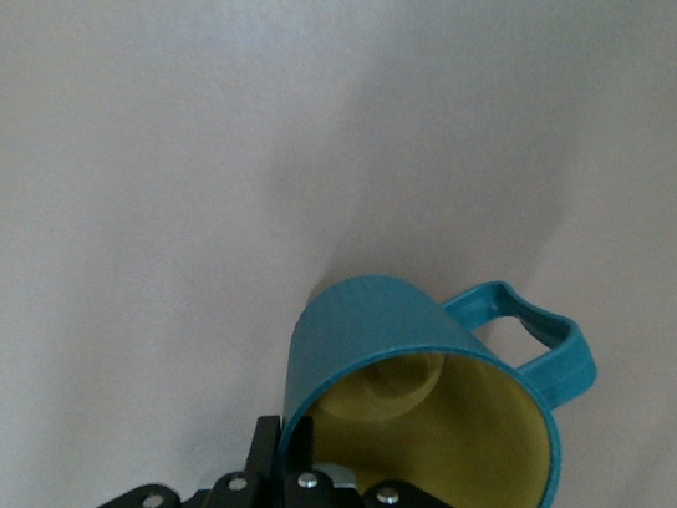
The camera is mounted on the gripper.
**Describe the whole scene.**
A mug with a blue outside and a yellow inside sits in the lower right, its open end facing the camera and its handle pointing right. Black gripper parts with silver screws reach in from the bottom edge, overlapping the mug's rim. The rest of the view is a plain, pale grey surface with soft shadows.

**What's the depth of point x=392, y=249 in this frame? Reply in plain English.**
I'd estimate 234 millimeters.

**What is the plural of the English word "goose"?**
Geese

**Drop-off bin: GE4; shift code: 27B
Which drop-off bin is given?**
GE4

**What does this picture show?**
A blue mug with a yellow inside is at a black gripper against a plain pale grey surface.

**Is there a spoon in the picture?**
No, there isn't.

